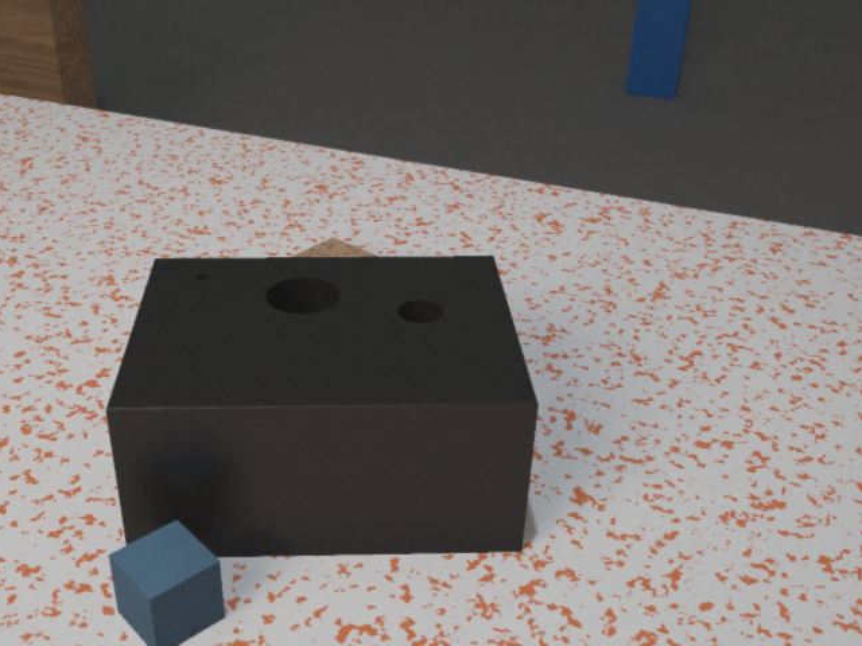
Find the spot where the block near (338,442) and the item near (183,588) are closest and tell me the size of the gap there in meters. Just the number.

0.008

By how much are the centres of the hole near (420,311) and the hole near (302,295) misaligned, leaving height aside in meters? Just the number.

0.044

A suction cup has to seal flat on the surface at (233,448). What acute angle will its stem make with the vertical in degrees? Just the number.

90

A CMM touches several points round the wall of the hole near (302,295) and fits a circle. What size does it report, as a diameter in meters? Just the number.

0.027

